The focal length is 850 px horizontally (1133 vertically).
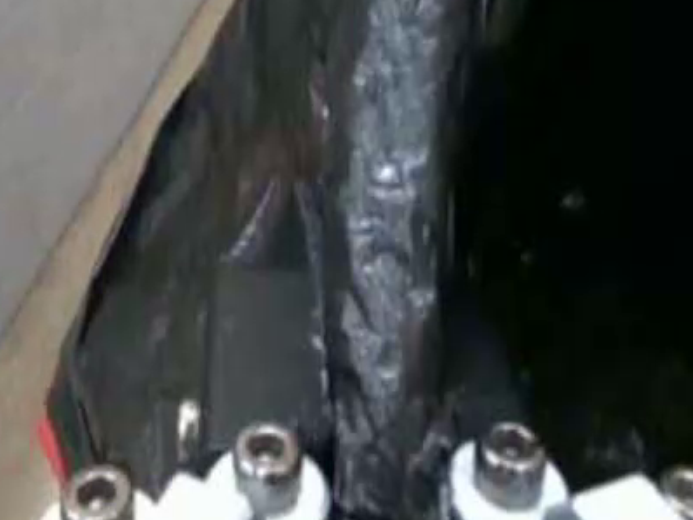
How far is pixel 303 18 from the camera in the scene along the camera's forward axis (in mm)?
123

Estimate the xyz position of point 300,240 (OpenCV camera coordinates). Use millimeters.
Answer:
(-6, -2, 113)

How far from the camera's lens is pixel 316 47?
0.387 feet

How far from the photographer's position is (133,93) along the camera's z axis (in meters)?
0.56

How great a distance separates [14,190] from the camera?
1.539ft

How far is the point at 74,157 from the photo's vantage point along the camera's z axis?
0.51m

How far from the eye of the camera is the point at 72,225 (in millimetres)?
531

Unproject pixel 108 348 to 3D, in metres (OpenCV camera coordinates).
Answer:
(-0.039, 0.011, 0.134)

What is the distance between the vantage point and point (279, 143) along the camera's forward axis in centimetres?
12.2

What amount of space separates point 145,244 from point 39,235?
1.291 ft

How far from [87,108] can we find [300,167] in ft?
1.42

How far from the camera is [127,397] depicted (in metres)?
0.13

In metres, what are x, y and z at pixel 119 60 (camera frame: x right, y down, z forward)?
(-0.147, -0.097, 0.534)

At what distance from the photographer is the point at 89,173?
20.99 inches
